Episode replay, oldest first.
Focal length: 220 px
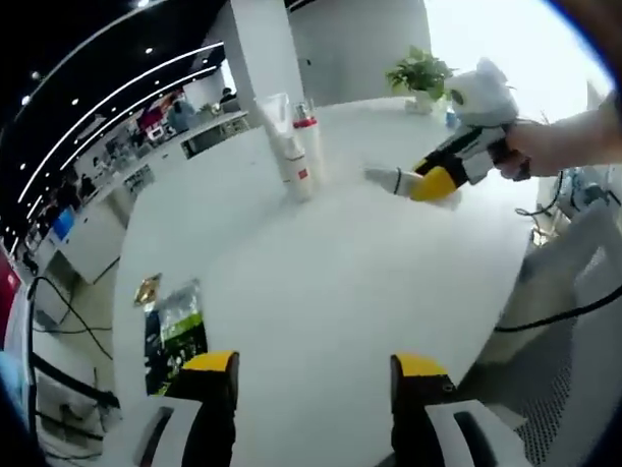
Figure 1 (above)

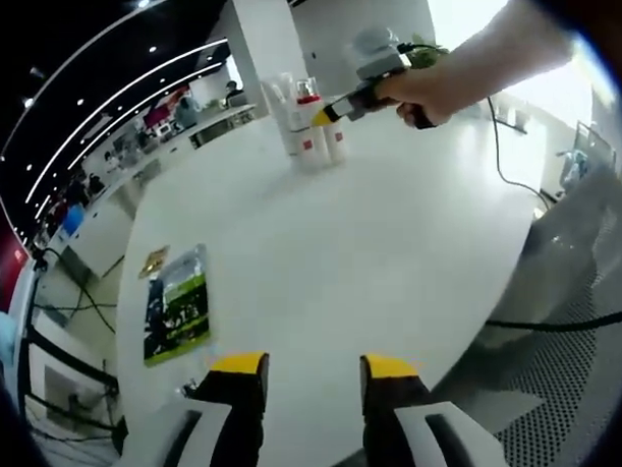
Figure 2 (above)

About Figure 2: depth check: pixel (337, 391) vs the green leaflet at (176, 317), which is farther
The green leaflet at (176, 317)
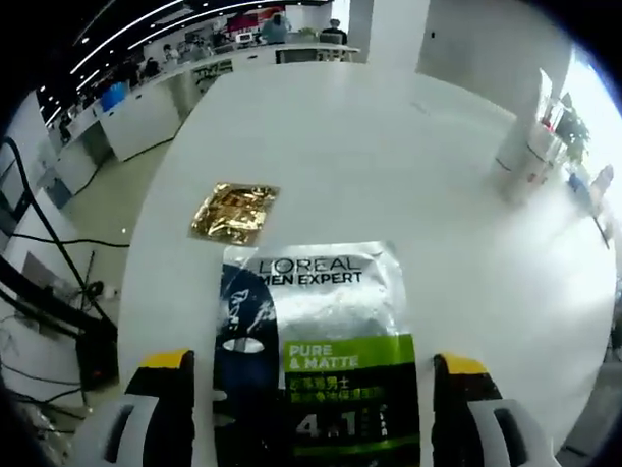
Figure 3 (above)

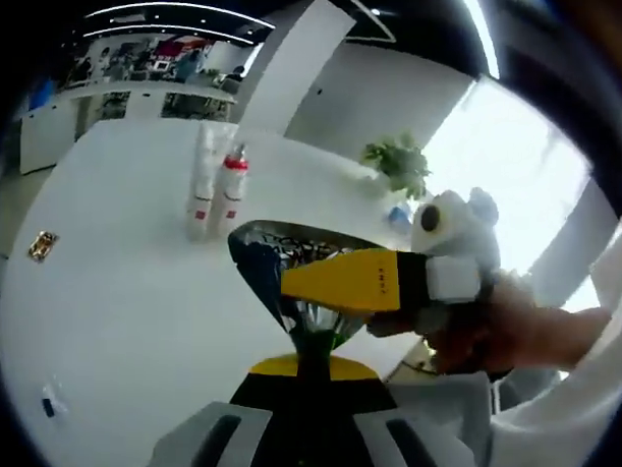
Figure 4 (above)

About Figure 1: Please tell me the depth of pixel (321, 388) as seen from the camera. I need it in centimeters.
15 cm
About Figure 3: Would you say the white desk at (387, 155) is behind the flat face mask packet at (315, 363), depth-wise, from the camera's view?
Yes
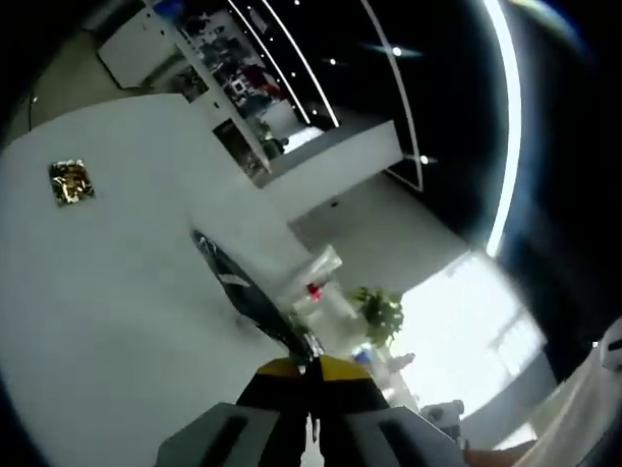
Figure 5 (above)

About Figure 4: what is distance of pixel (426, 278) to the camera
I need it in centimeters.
9 cm
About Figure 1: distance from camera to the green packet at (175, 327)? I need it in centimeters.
22 cm
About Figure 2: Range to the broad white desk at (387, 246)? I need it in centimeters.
22 cm
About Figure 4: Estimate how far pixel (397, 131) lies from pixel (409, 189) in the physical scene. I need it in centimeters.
179 cm
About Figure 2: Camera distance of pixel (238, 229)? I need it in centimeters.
30 cm
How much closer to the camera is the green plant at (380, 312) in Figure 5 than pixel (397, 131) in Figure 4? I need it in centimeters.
126 cm
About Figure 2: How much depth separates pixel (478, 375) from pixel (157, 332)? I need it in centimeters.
10 cm
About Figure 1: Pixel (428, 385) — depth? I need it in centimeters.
6 cm
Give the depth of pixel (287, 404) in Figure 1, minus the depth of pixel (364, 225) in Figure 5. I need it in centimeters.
-311 cm
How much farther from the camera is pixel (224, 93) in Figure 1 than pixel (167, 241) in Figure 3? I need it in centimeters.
311 cm
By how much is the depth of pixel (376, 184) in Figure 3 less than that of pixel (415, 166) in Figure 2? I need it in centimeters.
13 cm
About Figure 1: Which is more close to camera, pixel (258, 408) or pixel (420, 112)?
Pixel (258, 408)
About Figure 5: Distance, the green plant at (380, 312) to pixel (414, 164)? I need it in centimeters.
267 cm
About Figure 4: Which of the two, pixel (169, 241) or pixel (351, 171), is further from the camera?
Pixel (351, 171)
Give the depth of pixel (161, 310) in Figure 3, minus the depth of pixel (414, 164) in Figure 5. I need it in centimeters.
-278 cm
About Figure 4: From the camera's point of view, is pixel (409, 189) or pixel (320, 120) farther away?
Pixel (320, 120)
